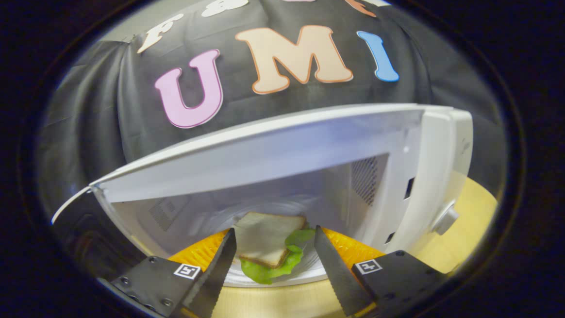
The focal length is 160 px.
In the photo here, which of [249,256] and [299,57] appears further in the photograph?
[299,57]

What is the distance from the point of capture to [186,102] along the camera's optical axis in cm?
43.0

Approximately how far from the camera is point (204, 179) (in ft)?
0.27

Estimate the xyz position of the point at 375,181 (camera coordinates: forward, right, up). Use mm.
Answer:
(118, 82, -21)

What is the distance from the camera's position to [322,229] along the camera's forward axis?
0.431ft

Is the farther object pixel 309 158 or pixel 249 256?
pixel 249 256

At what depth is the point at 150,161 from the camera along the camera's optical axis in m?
0.07

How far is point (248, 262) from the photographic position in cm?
16.1

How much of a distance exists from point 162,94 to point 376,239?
720 mm

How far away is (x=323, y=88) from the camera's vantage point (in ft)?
1.51

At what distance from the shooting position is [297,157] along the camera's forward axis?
8.4cm

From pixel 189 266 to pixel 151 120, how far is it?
63.2cm

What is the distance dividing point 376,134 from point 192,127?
534 millimetres

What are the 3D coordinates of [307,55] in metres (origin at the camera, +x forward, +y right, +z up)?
(0.412, 0.094, 0.400)

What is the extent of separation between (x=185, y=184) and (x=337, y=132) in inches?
3.80

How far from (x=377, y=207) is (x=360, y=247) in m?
0.05

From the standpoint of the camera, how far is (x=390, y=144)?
88 mm

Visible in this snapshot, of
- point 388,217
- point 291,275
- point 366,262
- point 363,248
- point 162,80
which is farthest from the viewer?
point 162,80

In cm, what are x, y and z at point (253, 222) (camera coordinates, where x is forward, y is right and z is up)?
(24.4, -4.8, -12.2)

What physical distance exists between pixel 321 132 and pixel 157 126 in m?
0.62

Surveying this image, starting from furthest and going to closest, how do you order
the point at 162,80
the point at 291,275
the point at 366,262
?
the point at 162,80, the point at 291,275, the point at 366,262

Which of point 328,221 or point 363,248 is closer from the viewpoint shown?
point 363,248

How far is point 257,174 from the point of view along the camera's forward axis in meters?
0.09
